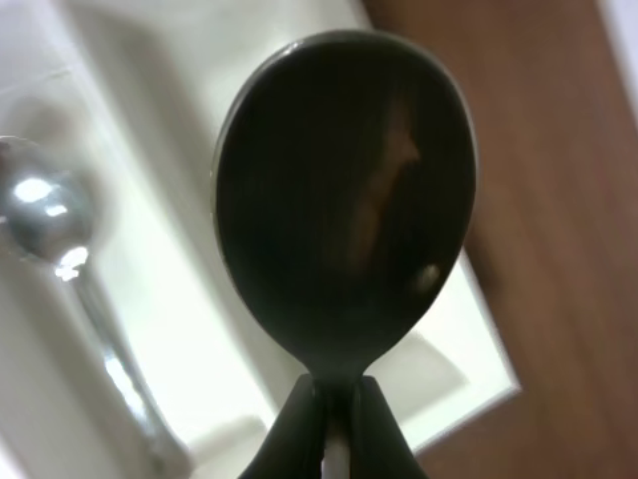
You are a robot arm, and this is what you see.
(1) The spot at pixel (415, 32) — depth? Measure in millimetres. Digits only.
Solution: 256
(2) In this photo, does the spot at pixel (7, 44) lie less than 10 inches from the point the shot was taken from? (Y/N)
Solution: Y
